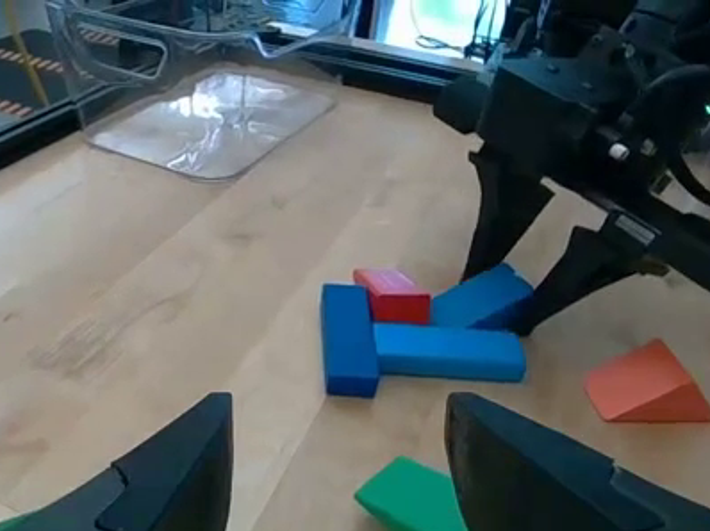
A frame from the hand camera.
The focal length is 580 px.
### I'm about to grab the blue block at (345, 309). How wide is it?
Best guess: 1.0 in.

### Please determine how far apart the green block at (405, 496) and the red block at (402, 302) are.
Roughly 4.7 in.

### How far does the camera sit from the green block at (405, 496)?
I'd say 8.5 in.

